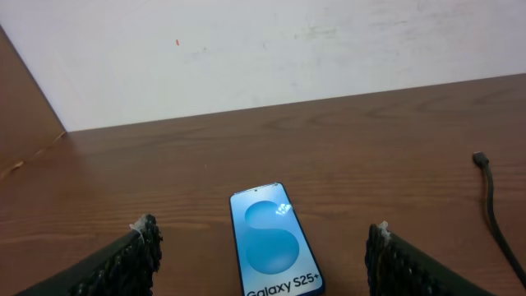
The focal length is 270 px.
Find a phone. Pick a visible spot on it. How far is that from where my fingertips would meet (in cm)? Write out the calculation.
Where the fingertips would meet: pixel (262, 242), depth ~ 9.5 cm
Phone: pixel (280, 271), depth ~ 25.2 cm
Forward = object depth - fingertip depth = 25.2 - 9.5 = 15.7 cm
Right of the fingertips ~ 1.5 cm
Down from the fingertips ~ 8.3 cm
Total distance = sqrt(forward**2 + right**2 + down**2) = sqrt(15.7**2 + 1.5**2 + 8.3**2) = 17.8 cm
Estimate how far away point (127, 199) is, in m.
0.397
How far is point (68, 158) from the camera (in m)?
0.542
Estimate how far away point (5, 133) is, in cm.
52.8
